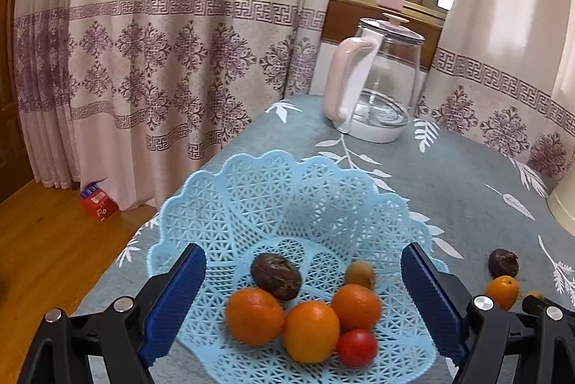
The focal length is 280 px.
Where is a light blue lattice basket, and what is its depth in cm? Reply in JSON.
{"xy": [312, 212], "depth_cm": 26.2}
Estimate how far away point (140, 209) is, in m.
1.108
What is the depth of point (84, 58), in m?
0.741
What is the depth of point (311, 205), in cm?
26.4
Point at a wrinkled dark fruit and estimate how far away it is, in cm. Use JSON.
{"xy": [275, 275], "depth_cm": 17.8}
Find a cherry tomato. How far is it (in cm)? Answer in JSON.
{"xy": [357, 346], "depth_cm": 14.8}
